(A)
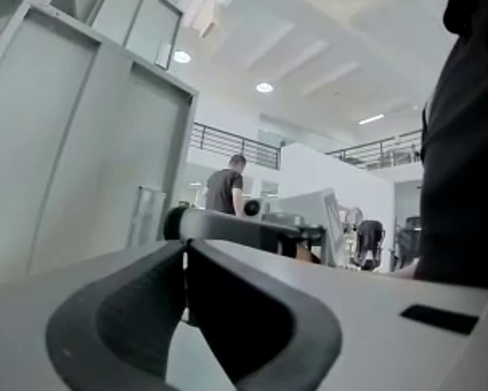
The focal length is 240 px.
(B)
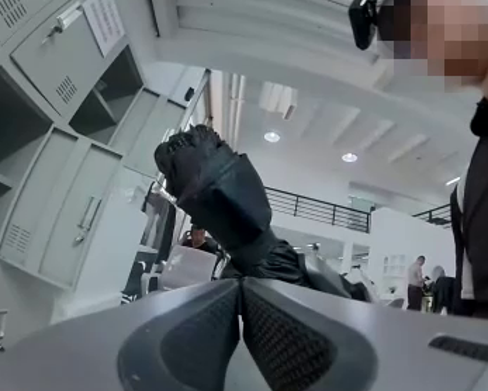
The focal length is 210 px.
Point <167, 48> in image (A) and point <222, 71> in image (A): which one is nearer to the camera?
Point <167, 48> in image (A).
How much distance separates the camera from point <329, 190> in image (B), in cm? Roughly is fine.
616 centimeters.
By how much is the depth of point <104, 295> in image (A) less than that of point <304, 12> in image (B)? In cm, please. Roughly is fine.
115 centimeters.
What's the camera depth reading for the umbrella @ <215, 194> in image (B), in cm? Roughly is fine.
21 centimeters.
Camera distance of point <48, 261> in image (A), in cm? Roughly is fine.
20 centimeters.
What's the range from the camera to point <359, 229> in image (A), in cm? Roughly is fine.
381 centimeters.
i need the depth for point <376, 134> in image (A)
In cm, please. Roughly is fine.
567 centimeters.
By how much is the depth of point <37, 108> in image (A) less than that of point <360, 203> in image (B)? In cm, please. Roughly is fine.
603 centimeters.
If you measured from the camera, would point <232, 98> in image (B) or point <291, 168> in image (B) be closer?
Point <232, 98> in image (B).
